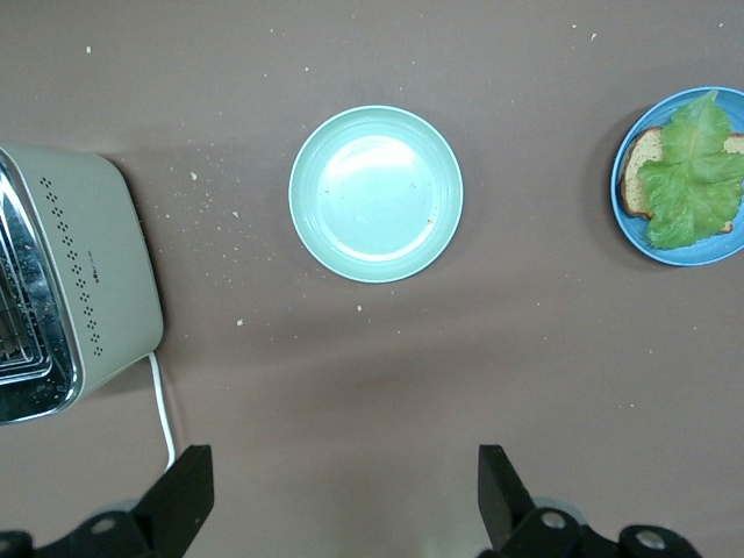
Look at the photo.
fingers closest to the toaster @ (81, 316) or the blue plate @ (376, 183) = The toaster
